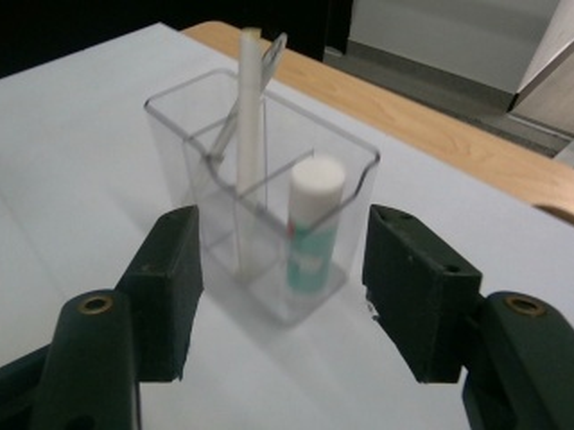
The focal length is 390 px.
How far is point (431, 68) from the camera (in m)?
1.572
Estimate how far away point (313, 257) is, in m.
0.192
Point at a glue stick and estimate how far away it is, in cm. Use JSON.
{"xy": [316, 181], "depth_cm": 20.1}
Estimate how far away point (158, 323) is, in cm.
7.4
